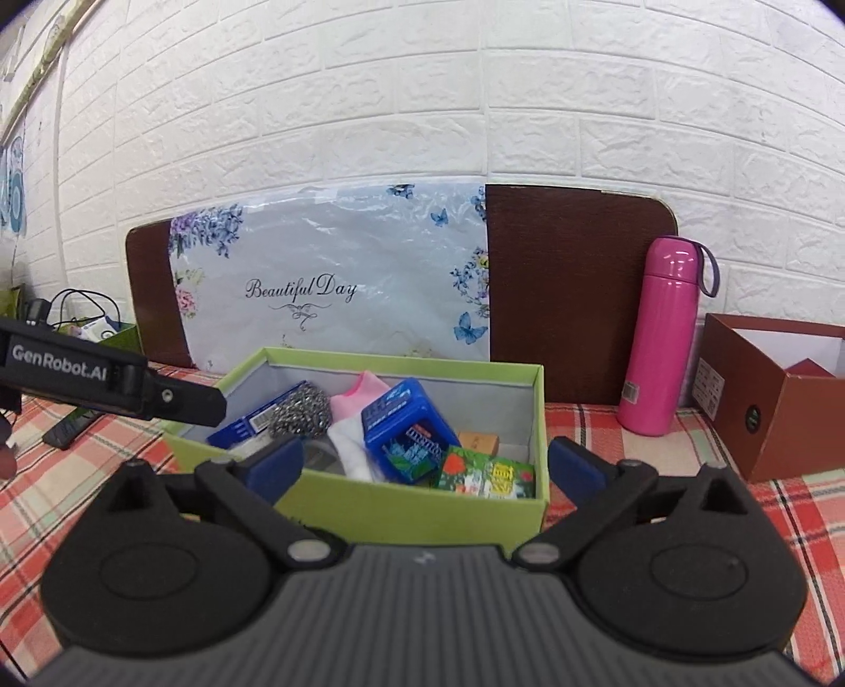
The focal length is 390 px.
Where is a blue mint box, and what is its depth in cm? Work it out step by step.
Location: (409, 439)
Edge pixels: (373, 458), (438, 412)
Span in pixels = √((438 - 373)² + (458 - 412)²) = 80 px
Actual span ≈ 5.5 cm
Depth = focal length × actual span / span in pixels = 390 × 5.5 / 80 = 26.8 cm
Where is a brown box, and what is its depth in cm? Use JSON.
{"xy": [755, 399], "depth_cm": 25.6}
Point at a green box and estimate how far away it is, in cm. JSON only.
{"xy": [500, 399], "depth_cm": 34.4}
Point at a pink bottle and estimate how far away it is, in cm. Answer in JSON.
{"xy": [673, 282], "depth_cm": 31.5}
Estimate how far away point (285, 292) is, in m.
0.49
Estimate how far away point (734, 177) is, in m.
0.32
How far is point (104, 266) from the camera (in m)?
0.62
